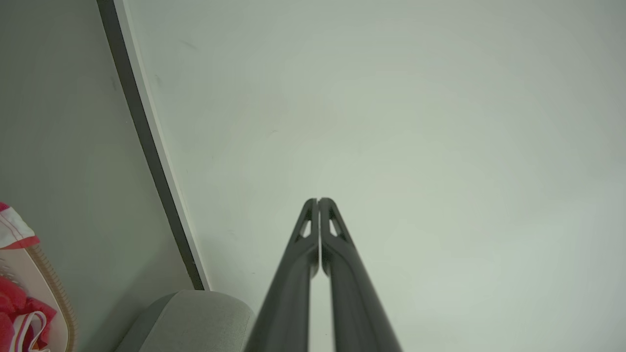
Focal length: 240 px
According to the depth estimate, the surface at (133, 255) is 0.644 m from the camera.
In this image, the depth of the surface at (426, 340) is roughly 1.092 m.
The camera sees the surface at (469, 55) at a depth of 0.534 m.
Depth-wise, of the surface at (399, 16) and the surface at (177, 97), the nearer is the surface at (399, 16).
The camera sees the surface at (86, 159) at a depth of 0.502 m.
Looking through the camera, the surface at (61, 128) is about 0.444 m away.
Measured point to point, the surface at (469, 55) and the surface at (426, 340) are 1.183 m apart.
